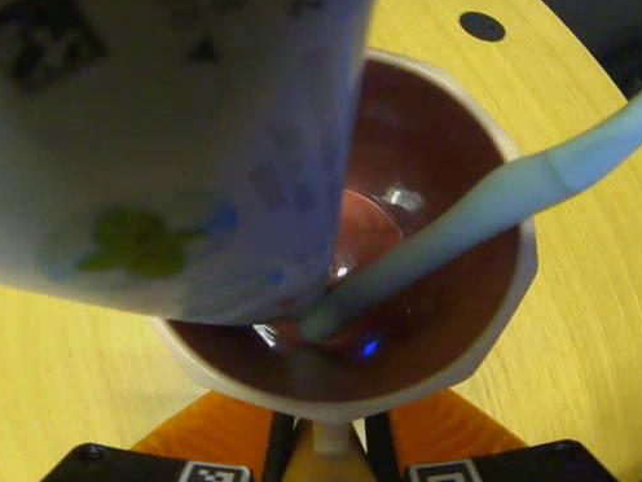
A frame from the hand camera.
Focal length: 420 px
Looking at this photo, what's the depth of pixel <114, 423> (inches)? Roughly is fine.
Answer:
8 in
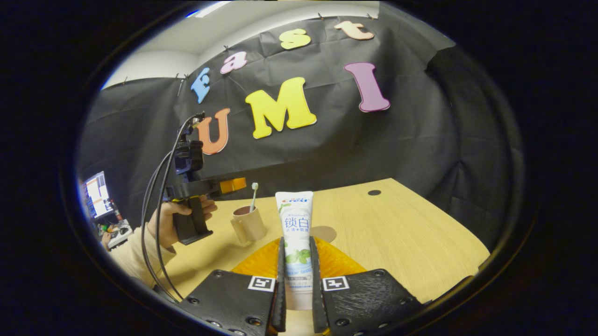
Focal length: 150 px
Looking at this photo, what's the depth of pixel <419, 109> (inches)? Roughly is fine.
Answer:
19 in
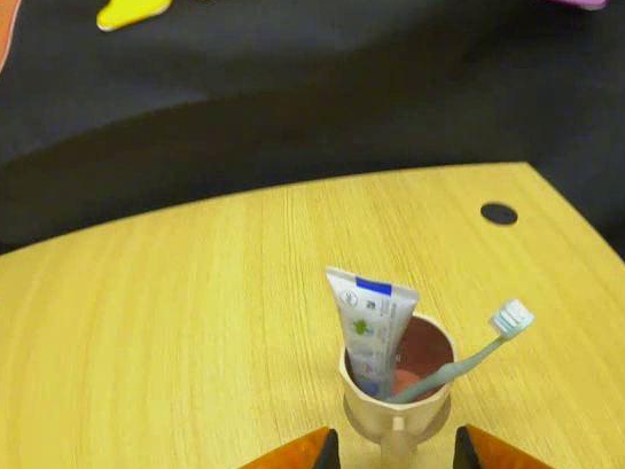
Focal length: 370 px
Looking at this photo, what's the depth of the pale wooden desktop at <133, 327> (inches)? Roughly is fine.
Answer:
15 in
